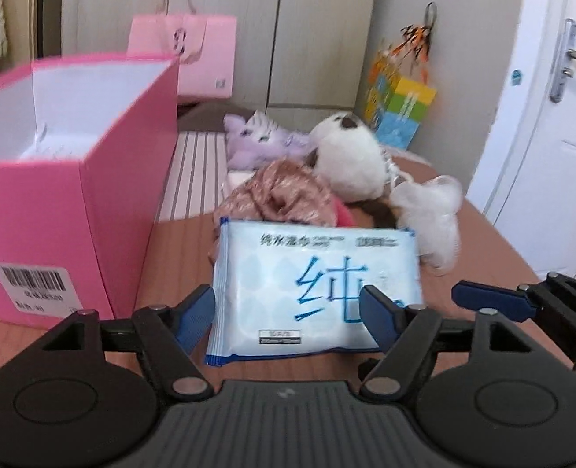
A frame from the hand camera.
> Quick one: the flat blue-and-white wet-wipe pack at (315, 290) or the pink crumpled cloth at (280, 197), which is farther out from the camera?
Probably the pink crumpled cloth.
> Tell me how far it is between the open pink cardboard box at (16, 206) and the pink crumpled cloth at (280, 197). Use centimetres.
13.6 cm or so.
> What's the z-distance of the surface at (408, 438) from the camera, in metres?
Its depth is about 0.045 m.
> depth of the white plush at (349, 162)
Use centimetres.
Around 26.9 cm.
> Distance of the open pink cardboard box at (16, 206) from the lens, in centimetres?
The camera is 9.8 cm from the open pink cardboard box at (16, 206).
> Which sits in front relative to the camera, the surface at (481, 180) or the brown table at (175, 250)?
Going with the brown table at (175, 250).
